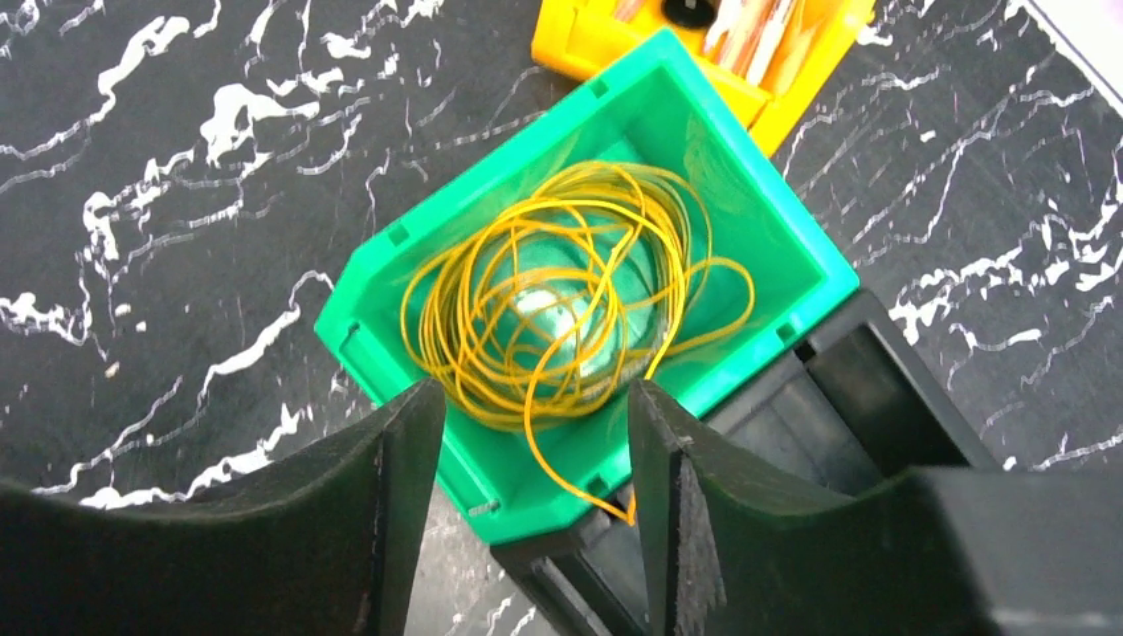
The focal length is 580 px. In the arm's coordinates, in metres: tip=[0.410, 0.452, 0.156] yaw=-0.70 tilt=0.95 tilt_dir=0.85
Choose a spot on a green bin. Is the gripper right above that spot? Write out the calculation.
Green bin: at (645, 115)
Spot straight below the gripper: (532, 383)
Error right in the picture: about 0.048 m
Error up in the picture: about 0.115 m
Picture right, in the arm's axes = (cos(yaw), sin(yaw)) = (cos(-0.70), sin(-0.70)) = (0.765, -0.644)
Picture up, in the arm's axes = (-sin(yaw), cos(yaw)) = (0.644, 0.765)
Move = error right * picture right + error up * picture up = 0.048 * (0.765, -0.644) + 0.115 * (0.644, 0.765) = (0.111, 0.057) m
Target = tip + move = (0.410, 0.452) + (0.111, 0.057) = (0.521, 0.509) m
Length of the move = sqrt(0.111^2 + 0.057^2) = 0.125 m
Lined up (within 0.02 m)? 0.125 >= 0.02, so no
